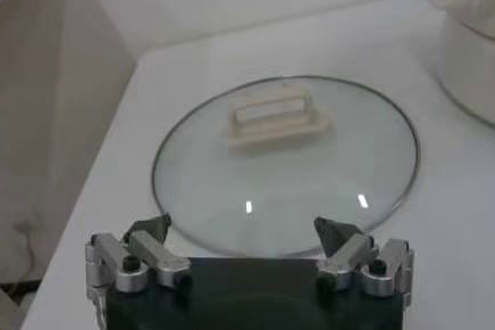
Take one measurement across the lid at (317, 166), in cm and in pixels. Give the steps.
Actual size ~ 27.3 cm
Edge pixels: (153, 166), (416, 166)
Apparent size = 416 - 153 = 263 px
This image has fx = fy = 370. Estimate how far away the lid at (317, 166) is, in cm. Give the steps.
Depth = focal length * actual size / apparent size = 370 * 27.3 / 263 = 38.4 cm
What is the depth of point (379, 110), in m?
0.413
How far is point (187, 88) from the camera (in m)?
0.563
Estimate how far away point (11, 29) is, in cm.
70.1
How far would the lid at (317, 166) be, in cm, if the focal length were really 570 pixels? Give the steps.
Depth = focal length * actual size / apparent size = 570 * 27.3 / 263 = 59.2 cm
